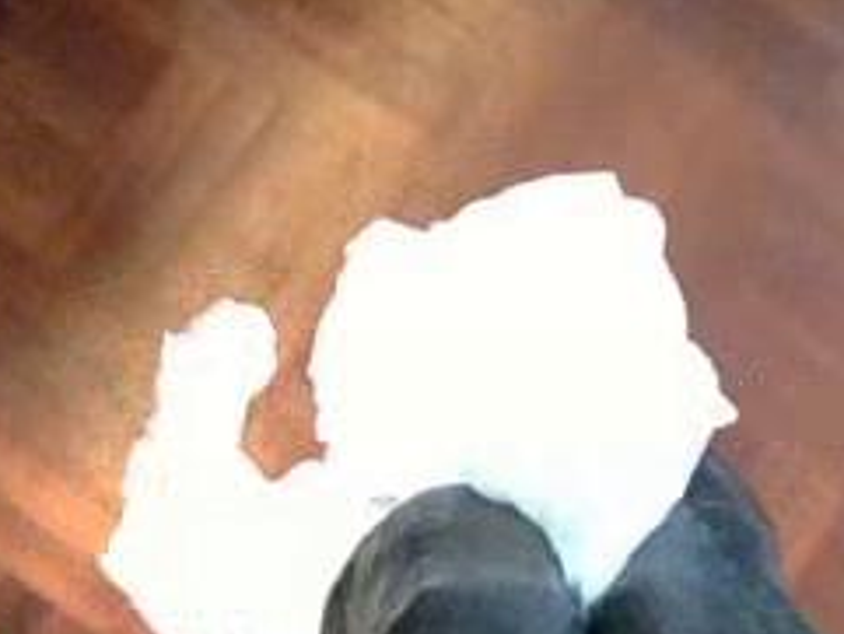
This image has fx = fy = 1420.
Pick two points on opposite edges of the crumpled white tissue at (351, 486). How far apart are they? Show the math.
Actual span: about 4.7 cm
Edge pixels: (149, 618), (674, 276)
Span in pixels = sqrt((674 - 149)^2 + (618 - 276)^2) = 627 px
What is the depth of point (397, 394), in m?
0.094
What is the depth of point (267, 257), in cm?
64.3
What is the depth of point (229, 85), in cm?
64.1
